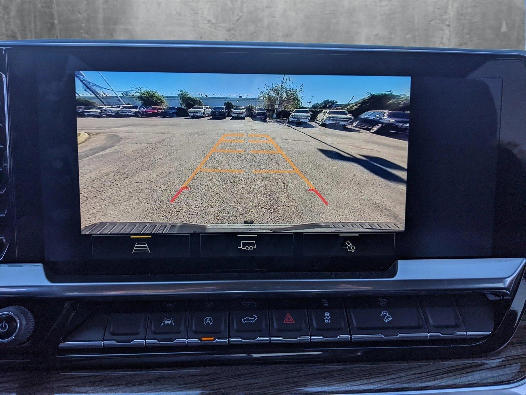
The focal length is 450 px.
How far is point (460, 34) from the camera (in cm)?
40.4
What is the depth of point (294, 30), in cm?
39.7
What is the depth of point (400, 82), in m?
0.31
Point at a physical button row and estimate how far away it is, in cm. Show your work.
Location: (290, 323)
Edges: (63, 342), (492, 314)
Size in the image = sqrt((492 - 63)^2 + (342 - 314)^2) = 430 px
True size ≈ 29.0 cm
Depth = focal length * true size / size in the image = 450 * 29.0 / 430 = 30.3 cm
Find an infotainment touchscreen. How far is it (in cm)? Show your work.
Location: (241, 149)
Edges: (78, 149), (406, 152)
Size in the image = sqrt((406 - 78)^2 + (152 - 149)^2) = 328 px
True size ≈ 22.5 cm
Depth = focal length * true size / size in the image = 450 * 22.5 / 328 = 30.9 cm
